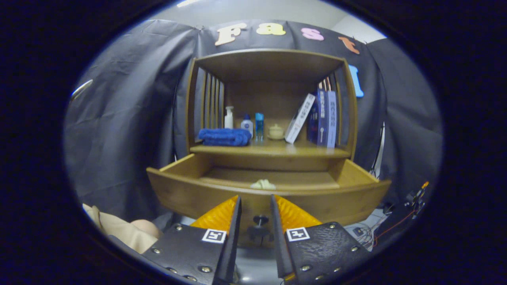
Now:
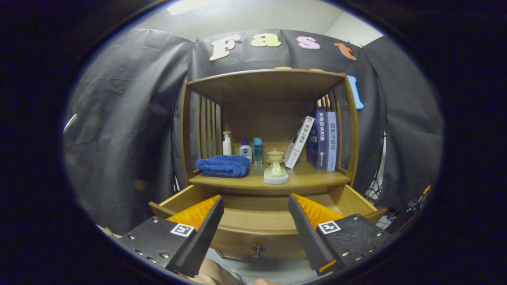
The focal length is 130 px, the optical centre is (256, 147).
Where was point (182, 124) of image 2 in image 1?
[188, 95]
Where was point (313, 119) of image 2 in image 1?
[314, 97]
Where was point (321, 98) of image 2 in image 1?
[322, 81]
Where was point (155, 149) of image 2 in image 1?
[156, 127]
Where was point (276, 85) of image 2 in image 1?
[280, 64]
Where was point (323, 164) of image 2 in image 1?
[323, 140]
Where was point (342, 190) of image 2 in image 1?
[343, 166]
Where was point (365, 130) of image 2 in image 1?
[364, 117]
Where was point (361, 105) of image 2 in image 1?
[361, 93]
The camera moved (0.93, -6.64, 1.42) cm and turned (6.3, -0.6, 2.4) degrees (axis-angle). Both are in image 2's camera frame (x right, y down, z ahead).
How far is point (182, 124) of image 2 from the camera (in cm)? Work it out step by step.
Match in image 1: (188, 95)
Lens distortion: too large to triangulate
Depth by eye: about 35.5 cm
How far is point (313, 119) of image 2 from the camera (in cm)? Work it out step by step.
Match in image 1: (314, 97)
Lens distortion: too large to triangulate
Depth by eye: about 47.1 cm
